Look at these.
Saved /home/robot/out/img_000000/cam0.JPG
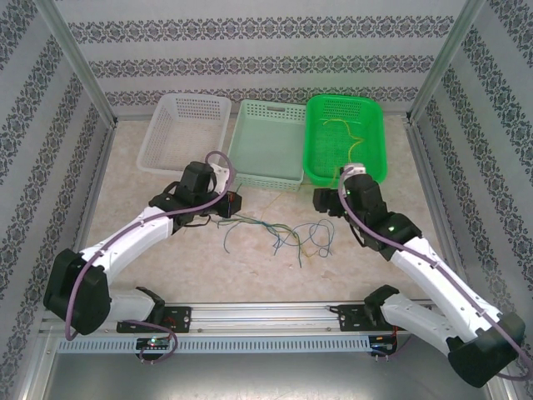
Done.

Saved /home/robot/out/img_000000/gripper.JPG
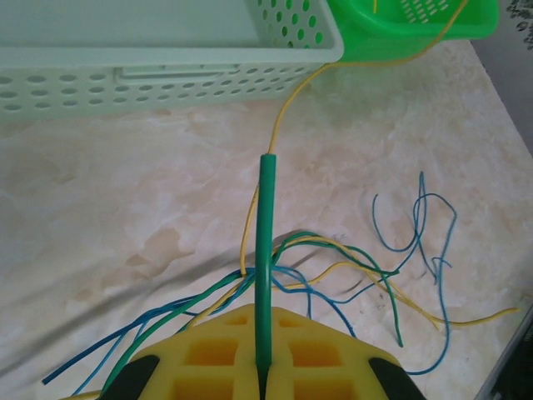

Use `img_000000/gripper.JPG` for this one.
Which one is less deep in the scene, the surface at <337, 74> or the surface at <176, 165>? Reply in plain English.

Should be the surface at <176, 165>.

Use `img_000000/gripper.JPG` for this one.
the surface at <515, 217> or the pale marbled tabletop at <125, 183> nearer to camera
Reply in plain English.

That's the pale marbled tabletop at <125, 183>.

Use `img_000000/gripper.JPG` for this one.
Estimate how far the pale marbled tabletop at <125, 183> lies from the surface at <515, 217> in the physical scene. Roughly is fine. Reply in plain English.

The distance is about 51 cm.

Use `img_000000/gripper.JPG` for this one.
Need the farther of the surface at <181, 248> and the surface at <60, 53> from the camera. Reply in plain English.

Farther: the surface at <181, 248>

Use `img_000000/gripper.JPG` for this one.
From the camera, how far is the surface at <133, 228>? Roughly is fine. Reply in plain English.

That's 22 cm.

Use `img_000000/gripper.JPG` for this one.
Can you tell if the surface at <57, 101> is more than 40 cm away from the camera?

no

